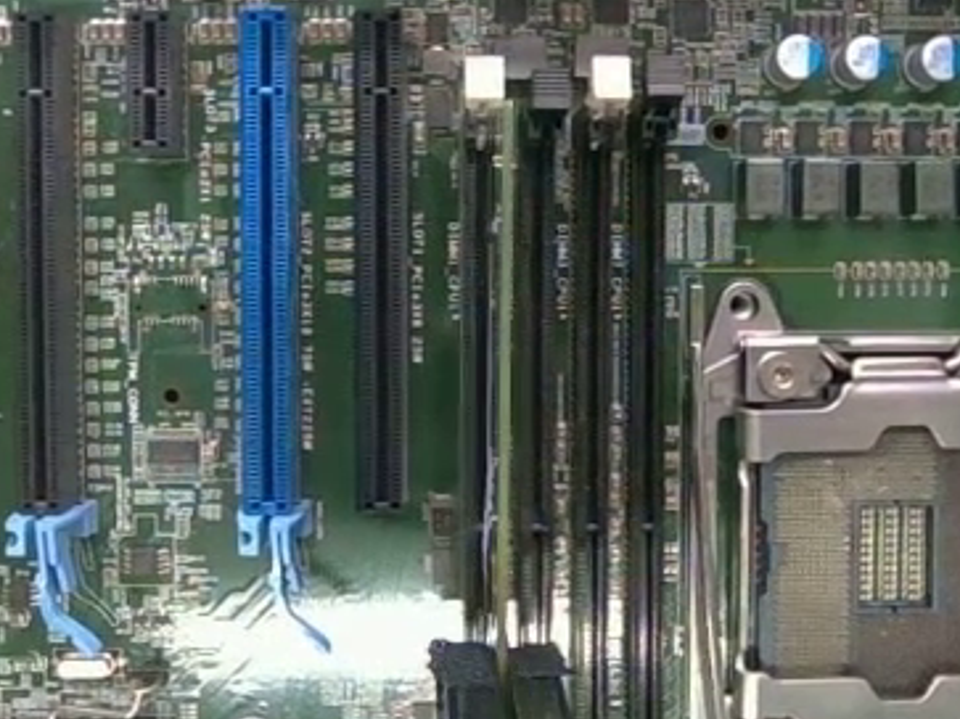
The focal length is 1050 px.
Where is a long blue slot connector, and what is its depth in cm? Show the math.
Position in the image: (271, 495)
Edge pixels: (272, 6), (272, 551)
Apparent size = 551 - 6 = 545 px
Real size ~ 9.7 cm
Depth = focal length * real size / apparent size = 1050 * 9.7 / 545 = 18.7 cm
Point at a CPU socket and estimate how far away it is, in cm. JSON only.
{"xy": [916, 627], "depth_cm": 19.4}
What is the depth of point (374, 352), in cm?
19.2
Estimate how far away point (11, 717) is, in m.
0.197
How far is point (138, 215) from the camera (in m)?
0.195
